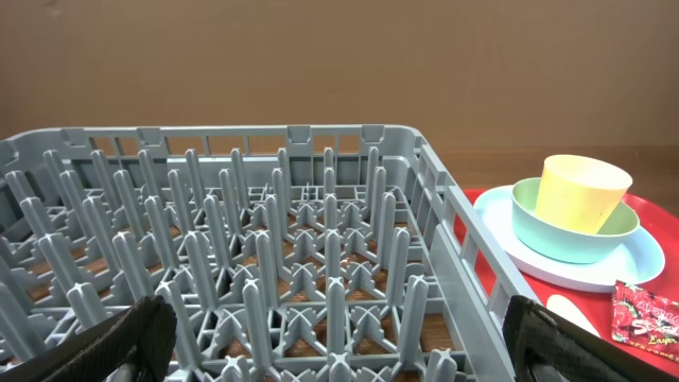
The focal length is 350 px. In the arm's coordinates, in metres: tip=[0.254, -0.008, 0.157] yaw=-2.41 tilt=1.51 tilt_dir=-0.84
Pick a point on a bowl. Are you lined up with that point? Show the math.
Bowl: pixel (574, 239)
Where the gripper would land if lowered straight down: below the picture
Offset right in the picture ~ 0.227 m
Offset up in the picture ~ 0.198 m
Picture right, in the arm's axes = (cos(yaw), sin(yaw)) = (cos(-2.41), sin(-2.41)) = (-0.744, -0.668)
Picture up, in the arm's axes = (-sin(yaw), cos(yaw)) = (0.668, -0.744)
Move = offset right * picture right + offset up * picture up = 0.227 * (-0.744, -0.668) + 0.198 * (0.668, -0.744) = (-0.037, -0.299) m
New position = tip + move = (0.254, -0.008) + (-0.037, -0.299) = (0.217, -0.307) m
Distance to move = sqrt((-0.037)**2 + (-0.299)**2) = 0.301 m
Lined up (within 0.02 m)? 0.301 >= 0.02, so no
